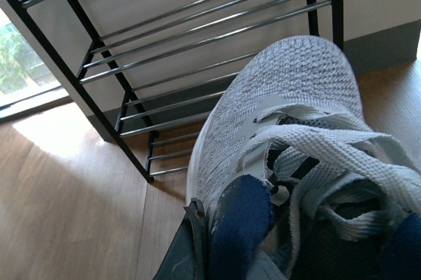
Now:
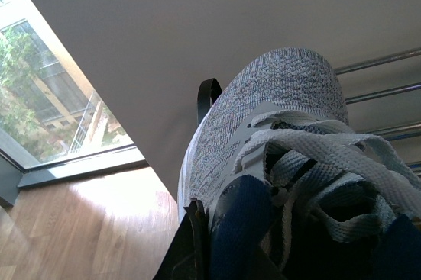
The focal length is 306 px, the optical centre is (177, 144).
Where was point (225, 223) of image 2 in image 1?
on the gripper
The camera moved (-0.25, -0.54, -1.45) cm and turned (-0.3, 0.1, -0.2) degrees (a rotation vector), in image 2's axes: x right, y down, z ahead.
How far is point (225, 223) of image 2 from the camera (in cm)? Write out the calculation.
Match in image 1: it moves with the camera, so can't triangulate
Depth by eye ≈ 6.9 cm
